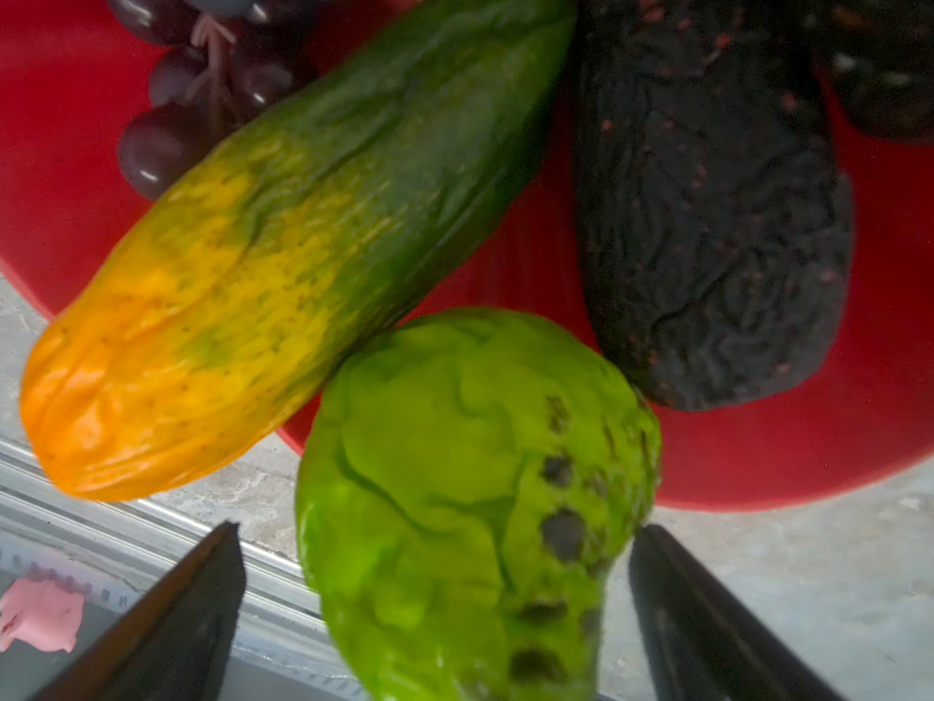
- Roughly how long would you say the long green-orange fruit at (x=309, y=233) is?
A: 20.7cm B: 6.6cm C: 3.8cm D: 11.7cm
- D: 11.7cm
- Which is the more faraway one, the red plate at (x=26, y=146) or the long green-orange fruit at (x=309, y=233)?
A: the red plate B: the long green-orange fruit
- A: the red plate
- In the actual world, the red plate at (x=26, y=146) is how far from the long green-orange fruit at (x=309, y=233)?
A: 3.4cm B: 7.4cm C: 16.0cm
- B: 7.4cm
